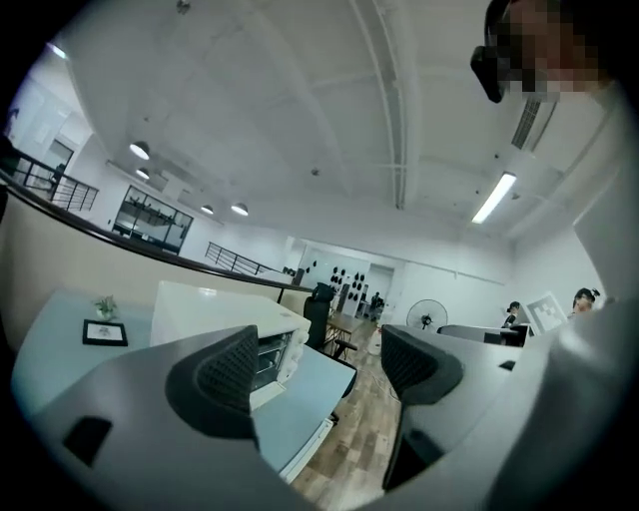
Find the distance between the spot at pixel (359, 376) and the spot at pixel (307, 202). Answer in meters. 4.32 meters
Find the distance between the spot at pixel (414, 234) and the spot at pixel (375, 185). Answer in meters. 1.43 meters
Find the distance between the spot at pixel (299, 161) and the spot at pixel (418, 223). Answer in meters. 3.12 meters
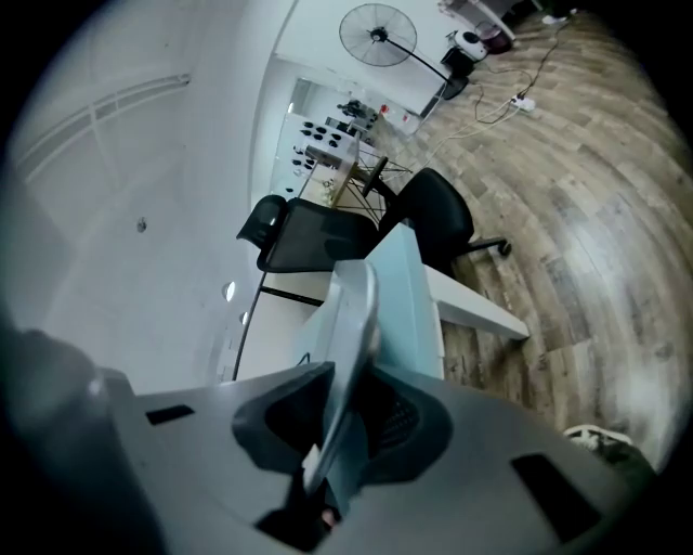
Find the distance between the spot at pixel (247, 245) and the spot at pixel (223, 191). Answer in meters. 1.54 meters
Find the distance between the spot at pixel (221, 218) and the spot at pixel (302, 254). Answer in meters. 3.53 meters
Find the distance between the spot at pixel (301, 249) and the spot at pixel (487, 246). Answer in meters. 0.89 meters
